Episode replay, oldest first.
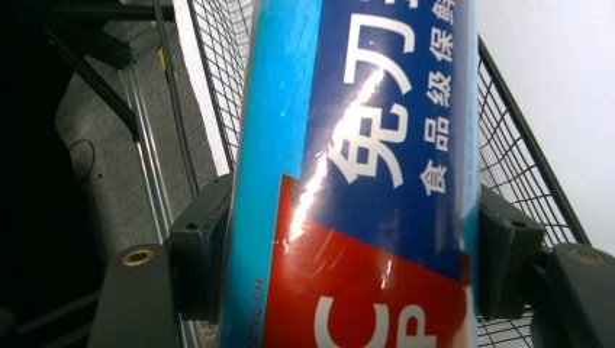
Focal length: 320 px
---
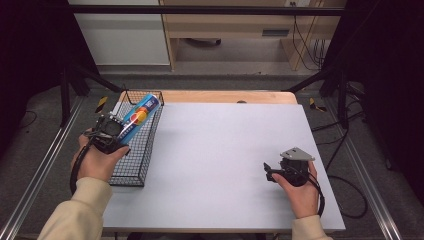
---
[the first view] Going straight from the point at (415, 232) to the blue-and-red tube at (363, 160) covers 0.017 meters.
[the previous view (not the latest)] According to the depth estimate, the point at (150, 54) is 1.161 meters from the camera.
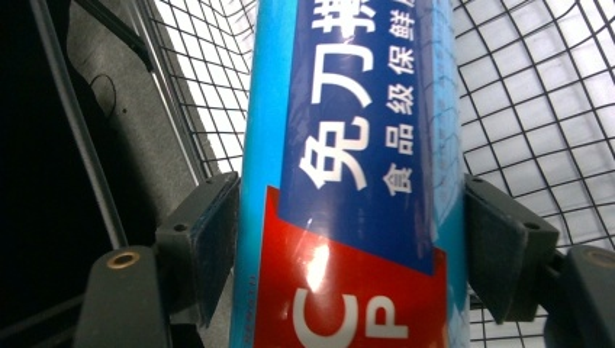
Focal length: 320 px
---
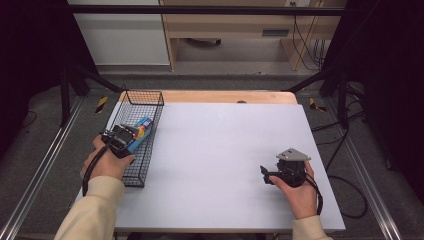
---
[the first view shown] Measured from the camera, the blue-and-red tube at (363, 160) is 0.060 meters away.
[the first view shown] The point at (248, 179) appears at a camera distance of 0.067 meters.
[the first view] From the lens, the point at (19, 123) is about 1.125 meters away.
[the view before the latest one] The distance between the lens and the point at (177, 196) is 1.085 meters.
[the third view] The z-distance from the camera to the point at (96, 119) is 1.187 meters.
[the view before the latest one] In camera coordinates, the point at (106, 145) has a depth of 1.173 meters.
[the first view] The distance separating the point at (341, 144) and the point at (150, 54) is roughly 1.325 meters.
